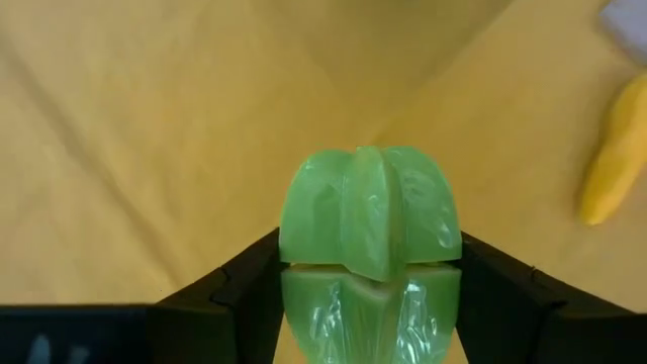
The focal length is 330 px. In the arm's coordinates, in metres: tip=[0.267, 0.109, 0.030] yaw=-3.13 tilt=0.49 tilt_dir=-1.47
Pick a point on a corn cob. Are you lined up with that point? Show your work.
Corn cob: pixel (614, 157)
Where the gripper would land: (356, 242)
Offset right in the image ≈ 0.105 m
Offset up in the image ≈ 0.033 m
Image right, in the arm's axes = (cos(yaw), sin(yaw)) = (cos(-3.13), sin(-3.13)) = (-1.000, -0.012)
Image up, in the arm's axes = (-sin(yaw), cos(yaw)) = (0.012, -1.000)
Move = offset right × image right + offset up × image up = 0.105 × (-1.000, -0.012) + 0.033 × (0.012, -1.000) = (-0.105, -0.034) m
New position = tip + move = (0.267, 0.109) + (-0.105, -0.034) = (0.162, 0.075) m
Length of the move = √((-0.105)² + (-0.034)²) = 0.110 m
Lined up (within 0.02 m)? 0.110 ≥ 0.02, so no
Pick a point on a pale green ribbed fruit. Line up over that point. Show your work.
Pale green ribbed fruit: pixel (369, 238)
Where the gripper would land: (356, 242)
Offset right in the image ≈ 0.002 m
Offset up in the image ≈ 0.002 m
Image right, in the arm's axes = (cos(yaw), sin(yaw)) = (cos(-3.13), sin(-3.13)) = (-1.000, -0.012)
Image up, in the arm's axes = (-sin(yaw), cos(yaw)) = (0.012, -1.000)
Move = offset right × image right + offset up × image up = 0.002 × (-1.000, -0.012) + 0.002 × (0.012, -1.000) = (-0.002, -0.002) m
New position = tip + move = (0.267, 0.109) + (-0.002, -0.002) = (0.265, 0.107) m
Length of the move = √((-0.002)² + (-0.002)²) = 0.003 m
Lined up before moving (within 0.02 m)? 0.003 < 0.02, so yes
